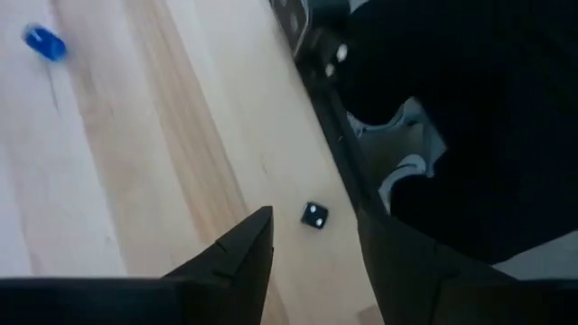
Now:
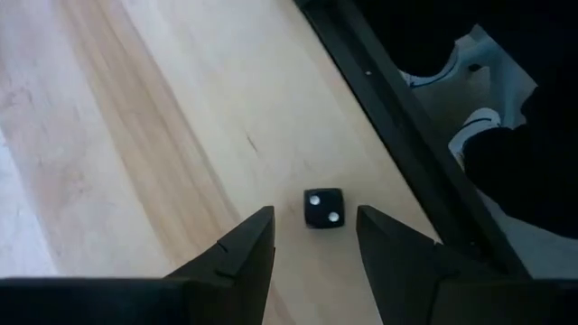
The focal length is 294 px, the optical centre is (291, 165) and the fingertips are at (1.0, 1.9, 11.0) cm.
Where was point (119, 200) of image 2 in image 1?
[169, 197]
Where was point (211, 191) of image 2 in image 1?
[234, 196]
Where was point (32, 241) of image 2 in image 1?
[101, 218]
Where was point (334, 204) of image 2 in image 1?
[321, 213]
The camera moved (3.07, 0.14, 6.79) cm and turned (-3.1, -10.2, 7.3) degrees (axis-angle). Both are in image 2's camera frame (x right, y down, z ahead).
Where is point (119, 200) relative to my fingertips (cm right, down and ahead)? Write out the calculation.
Same point in image 1: (169, 197)
Lens distortion: small
Without the rotation = (169, 197) rotated by (3.1, 10.2, -7.3) degrees = (231, 191)
Parallax in x = 231 - 119 = 112 px
Pixels from centre = 231 - 291 = -60 px
Depth = (focal length * move right - pixels from centre * move ahead) / parallax = (294 * 3.07 - (-60) * 6.79) / 112 = (902.58 - (-407.4)) / 112 = 1309.98 / 112 = 11.7 cm
Right of the camera = (x - centre x) * depth / focal length = (119 - 291) * 11.7 / 294 = -6.8 cm
Down from the camera = (y - centre y) * depth / focal length = (200 - 165) * 11.7 / 294 = 1.4 cm
From the fingertips = (right, down, depth) - fingertips = (-6.8, 1.4, 11.7) - (1.0, 1.9, 11.0) = (-7.8, -0.5, 0.7) cm
Between the fingers? no
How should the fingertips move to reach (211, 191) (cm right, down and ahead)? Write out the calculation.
Same point in image 1: (234, 196)
Lens distortion: small
Without the rotation = (234, 196) rotated by (3.1, 10.2, -7.3) degrees = (290, 183)
Parallax in x = 290 - 211 = 79 px
Pixels from centre = 290 - 291 = -1 px
Depth = (focal length * move right - pixels from centre * move ahead) / parallax = (294 * 3.07 - (-1) * 6.79) / 79 = (902.58 - (-6.79)) / 79 = 909.37 / 79 = 11.5 cm
Right of the camera = (x - centre x) * depth / focal length = (211 - 291) * 11.5 / 294 = -3.1 cm
Down from the camera = (y - centre y) * depth / focal length = (191 - 165) * 11.5 / 294 = 1.0 cm
From the fingertips = (right, down, depth) - fingertips = (-3.1, 1.0, 11.5) - (1.0, 1.9, 11.0) = (-4.1, -0.9, 0.5) cm
Between the fingers? maybe
